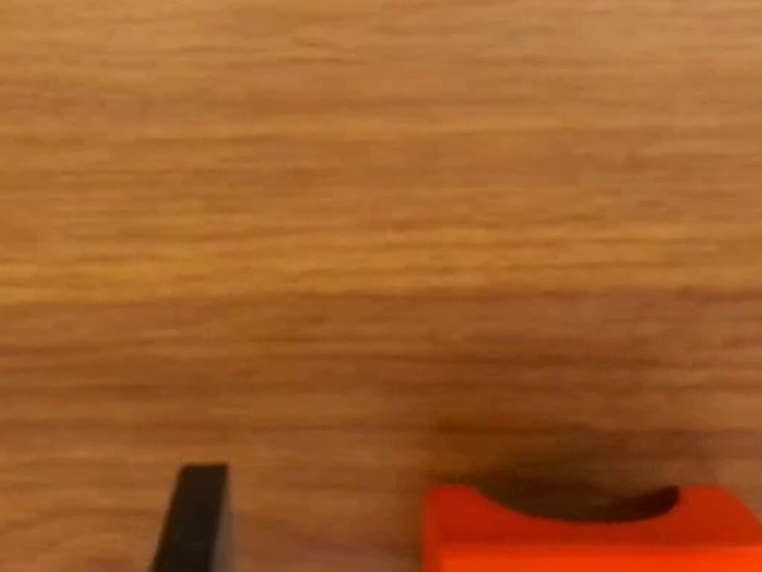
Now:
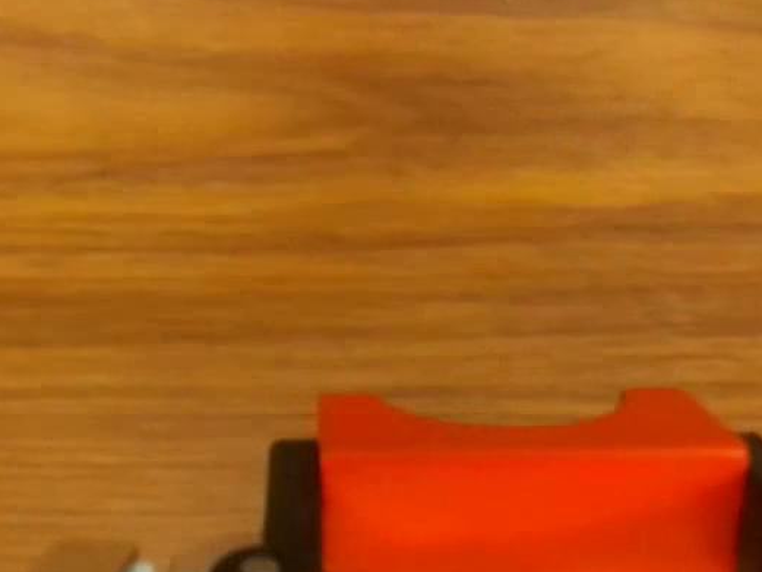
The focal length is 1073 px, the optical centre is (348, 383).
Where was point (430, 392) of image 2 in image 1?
out of view
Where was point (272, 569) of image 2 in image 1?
on the gripper
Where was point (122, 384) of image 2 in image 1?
out of view
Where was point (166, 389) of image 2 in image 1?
out of view
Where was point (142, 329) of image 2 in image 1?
out of view
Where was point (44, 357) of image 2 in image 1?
out of view
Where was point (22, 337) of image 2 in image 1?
out of view
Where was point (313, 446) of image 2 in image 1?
on the gripper
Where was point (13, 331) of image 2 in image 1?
out of view
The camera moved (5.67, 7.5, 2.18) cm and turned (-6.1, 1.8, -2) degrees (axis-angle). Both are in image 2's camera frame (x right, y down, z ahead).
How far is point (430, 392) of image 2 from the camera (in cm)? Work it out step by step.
Match in image 1: out of view, so can't triangulate
Depth: about 23.1 cm
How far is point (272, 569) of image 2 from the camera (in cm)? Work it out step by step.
Match in image 1: it moves with the camera, so can't triangulate
Depth: about 12.1 cm
